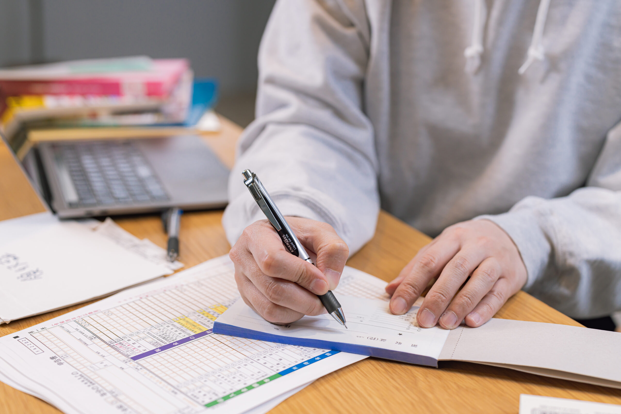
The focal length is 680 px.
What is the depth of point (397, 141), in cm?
82.1
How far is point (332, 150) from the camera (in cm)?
71.9
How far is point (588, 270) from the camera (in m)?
0.608
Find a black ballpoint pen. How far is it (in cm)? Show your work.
Location: (289, 238)
Opposite edges: (244, 171), (346, 327)
Span in the image = sqrt((346 - 244)^2 + (327 - 171)^2) = 186 px
True span: about 14.3 cm
Distance = focal length * true span / span in the image = 680 * 14.3 / 186 = 52.3 cm
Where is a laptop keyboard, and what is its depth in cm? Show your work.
Location: (109, 174)
Opposite edges: (56, 157), (167, 195)
Span in the image = sqrt((167 - 56)^2 + (195 - 157)^2) = 117 px
True span: about 13.5 cm
Distance = focal length * true span / span in the image = 680 * 13.5 / 117 = 78.5 cm
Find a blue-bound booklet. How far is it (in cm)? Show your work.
Location: (349, 339)
Opposite edges: (215, 322), (445, 339)
Span in the image = sqrt((445 - 215)^2 + (339 - 322)^2) = 231 px
True span: about 17.2 cm
Distance = focal length * true span / span in the image = 680 * 17.2 / 231 = 50.6 cm
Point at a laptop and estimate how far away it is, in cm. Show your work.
Location: (128, 176)
Opposite edges: (29, 174), (226, 176)
Span in the image = sqrt((226 - 29)^2 + (176 - 174)^2) = 197 px
True span: about 22.8 cm
Distance = focal length * true span / span in the image = 680 * 22.8 / 197 = 78.7 cm
